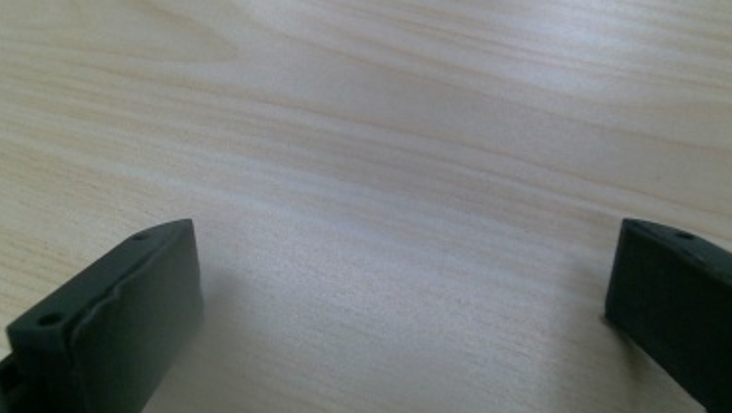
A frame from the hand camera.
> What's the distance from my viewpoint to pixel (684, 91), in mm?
133
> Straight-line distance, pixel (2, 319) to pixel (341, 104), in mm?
106
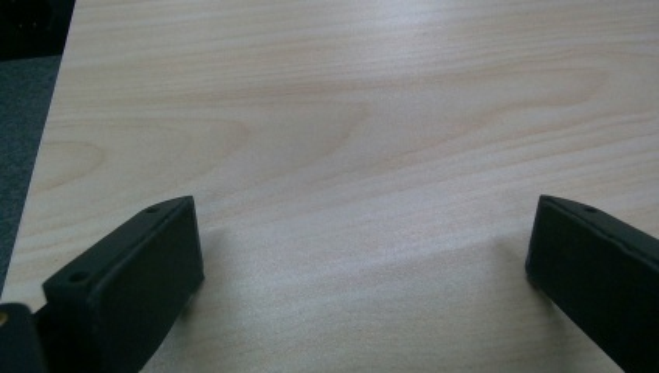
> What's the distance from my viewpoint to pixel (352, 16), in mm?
148
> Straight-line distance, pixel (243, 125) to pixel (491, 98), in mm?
93
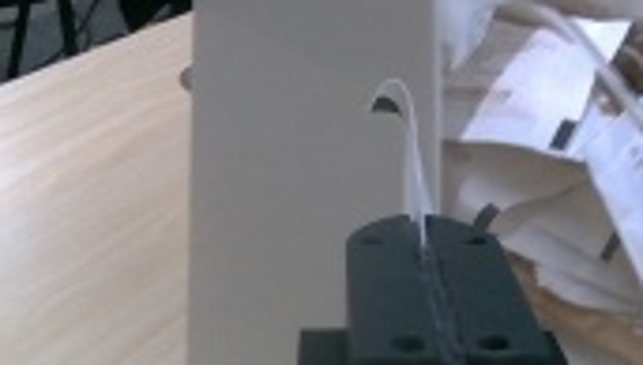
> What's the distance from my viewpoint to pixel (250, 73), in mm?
206
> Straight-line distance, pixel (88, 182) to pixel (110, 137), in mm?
47
